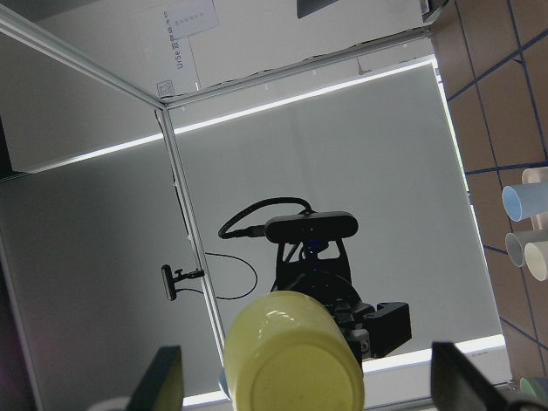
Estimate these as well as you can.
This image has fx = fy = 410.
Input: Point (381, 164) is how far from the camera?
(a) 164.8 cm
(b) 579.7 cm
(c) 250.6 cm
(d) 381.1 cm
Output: (c)
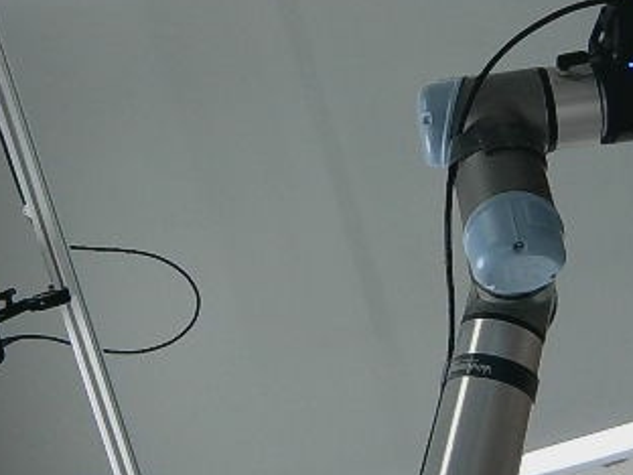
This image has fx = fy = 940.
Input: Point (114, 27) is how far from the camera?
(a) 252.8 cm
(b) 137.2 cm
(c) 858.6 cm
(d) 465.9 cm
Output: (a)
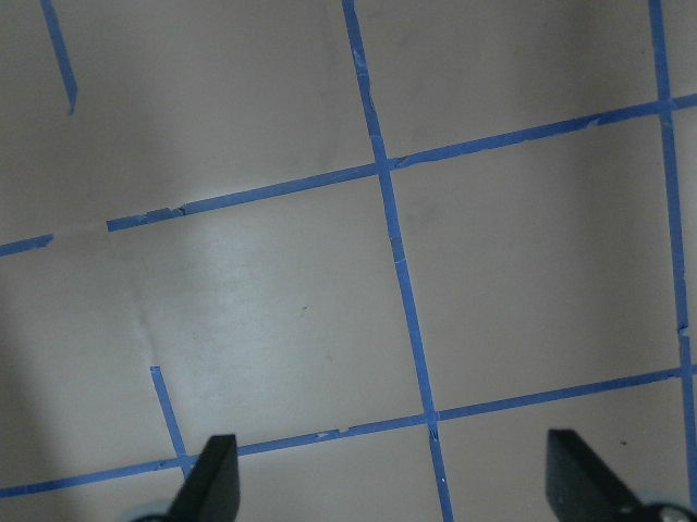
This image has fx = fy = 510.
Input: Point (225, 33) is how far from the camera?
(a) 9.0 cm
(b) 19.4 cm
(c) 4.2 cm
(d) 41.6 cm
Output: (d)
